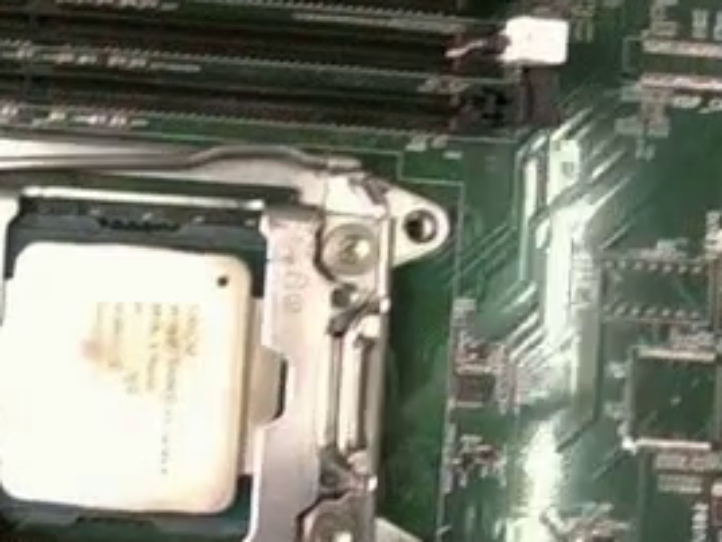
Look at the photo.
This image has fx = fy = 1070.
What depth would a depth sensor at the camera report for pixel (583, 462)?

~19 centimetres

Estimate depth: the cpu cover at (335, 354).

~18 centimetres

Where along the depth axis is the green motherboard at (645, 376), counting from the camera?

~19 centimetres

